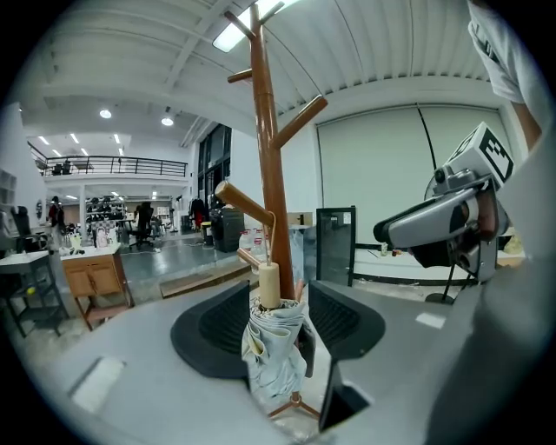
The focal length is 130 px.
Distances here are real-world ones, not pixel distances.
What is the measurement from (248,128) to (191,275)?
2.678 meters

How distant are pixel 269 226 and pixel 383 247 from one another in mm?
1983

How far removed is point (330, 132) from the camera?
6.141 ft

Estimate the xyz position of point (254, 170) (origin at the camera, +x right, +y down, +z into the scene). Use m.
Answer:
(-0.563, -1.043, 2.715)

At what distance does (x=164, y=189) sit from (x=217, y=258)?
5.618 m

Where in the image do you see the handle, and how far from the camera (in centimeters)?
(269,286), 16.3 centimeters

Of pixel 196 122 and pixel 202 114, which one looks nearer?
pixel 202 114

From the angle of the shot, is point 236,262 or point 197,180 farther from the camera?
point 197,180

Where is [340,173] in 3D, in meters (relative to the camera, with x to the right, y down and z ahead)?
(0.946, -0.706, 1.868)

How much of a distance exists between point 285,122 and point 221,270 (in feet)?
8.838

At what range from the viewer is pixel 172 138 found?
456.4 centimetres

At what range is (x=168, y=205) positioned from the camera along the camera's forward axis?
535.1 centimetres

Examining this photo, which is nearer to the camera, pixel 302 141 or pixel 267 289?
pixel 267 289

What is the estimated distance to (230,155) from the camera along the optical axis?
323.5cm

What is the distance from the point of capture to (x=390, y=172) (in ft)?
4.738

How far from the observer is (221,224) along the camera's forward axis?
2258mm

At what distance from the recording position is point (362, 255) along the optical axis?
1680 millimetres

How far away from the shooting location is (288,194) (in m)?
2.229
